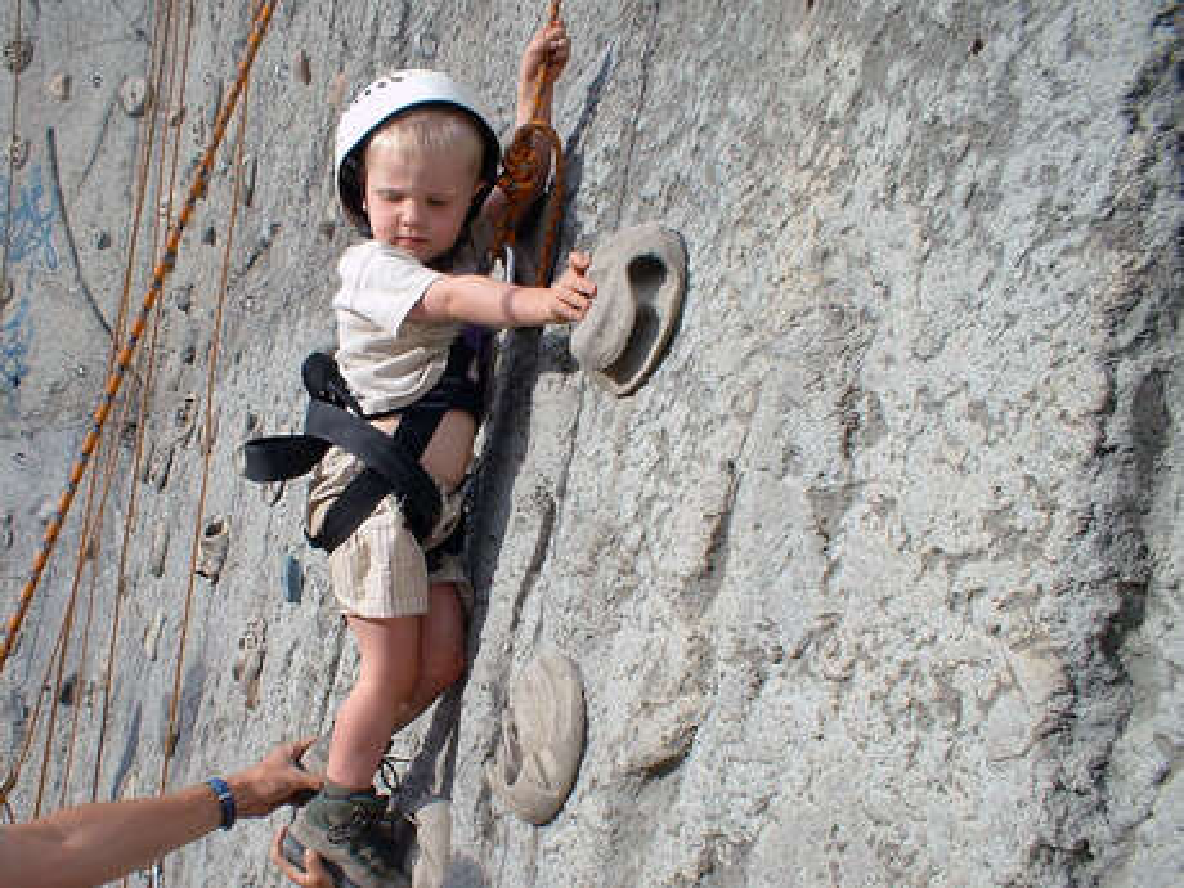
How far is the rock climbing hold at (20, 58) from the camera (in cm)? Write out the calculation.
Edge pixels: (18, 39), (18, 73)
True size ≈ 13.2 cm
Size in pixels = 73 − 39 = 34 px
Focal length ≈ 1020 px
Distance = focal length × true size ÷ size in pixels = 1020 × 13.2 ÷ 34 = 396.0 cm
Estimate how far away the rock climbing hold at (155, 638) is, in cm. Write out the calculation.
Edge pixels: (161, 611), (148, 659)
True size ≈ 13.9 cm
Size in pixels = √((161 − 148)² + (659 − 611)²) = 50 px
Distance = focal length × true size ÷ size in pixels = 1020 × 13.9 ÷ 50 = 283.6 cm
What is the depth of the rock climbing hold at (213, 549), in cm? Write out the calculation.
Edge pixels: (220, 516), (209, 581)
True size ≈ 16.6 cm
Size in pixels = √((220 − 209)² + (581 − 516)²) = 66 px
Distance = focal length × true size ÷ size in pixels = 1020 × 16.6 ÷ 66 = 256.5 cm
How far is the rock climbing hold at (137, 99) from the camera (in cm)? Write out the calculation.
Edge pixels: (135, 76), (135, 118)
True size ≈ 15.7 cm
Size in pixels = 118 − 76 = 42 px
Distance = focal length × true size ÷ size in pixels = 1020 × 15.7 ÷ 42 = 381.3 cm
